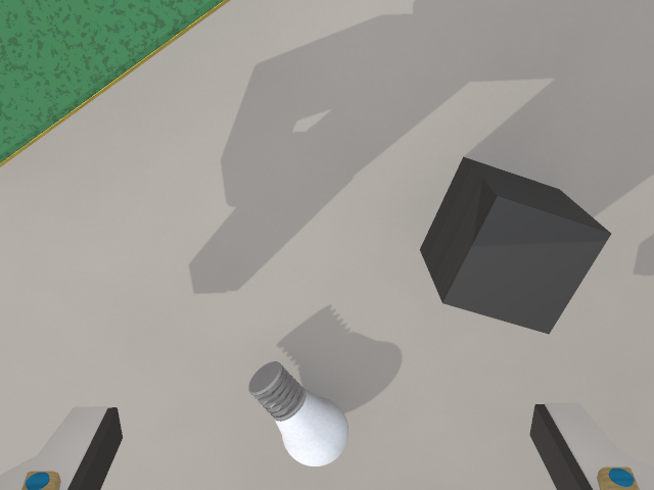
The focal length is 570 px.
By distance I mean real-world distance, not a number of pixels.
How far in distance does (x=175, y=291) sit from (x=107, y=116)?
5.0 centimetres

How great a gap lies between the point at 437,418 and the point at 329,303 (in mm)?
55

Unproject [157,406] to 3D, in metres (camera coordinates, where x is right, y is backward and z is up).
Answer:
(-0.052, -0.175, -0.050)

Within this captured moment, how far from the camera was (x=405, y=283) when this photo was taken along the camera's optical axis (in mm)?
160

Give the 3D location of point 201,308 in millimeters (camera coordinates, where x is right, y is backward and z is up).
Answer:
(-35, -161, -18)

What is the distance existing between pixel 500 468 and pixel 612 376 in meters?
0.048

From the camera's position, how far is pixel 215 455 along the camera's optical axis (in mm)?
185

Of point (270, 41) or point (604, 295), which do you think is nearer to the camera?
point (270, 41)

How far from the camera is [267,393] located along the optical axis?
15.6 centimetres

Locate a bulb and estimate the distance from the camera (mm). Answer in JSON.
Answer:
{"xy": [300, 417], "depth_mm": 159}

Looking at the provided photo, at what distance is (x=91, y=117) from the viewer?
0.446 feet

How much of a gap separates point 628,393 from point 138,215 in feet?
0.512

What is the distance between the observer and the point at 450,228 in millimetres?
139

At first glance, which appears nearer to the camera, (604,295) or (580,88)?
(580,88)

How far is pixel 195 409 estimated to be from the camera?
0.579 feet

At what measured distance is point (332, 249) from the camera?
0.507 ft

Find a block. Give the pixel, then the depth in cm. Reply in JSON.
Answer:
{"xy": [510, 246], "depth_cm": 12.5}

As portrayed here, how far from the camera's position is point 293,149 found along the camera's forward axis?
14.2cm
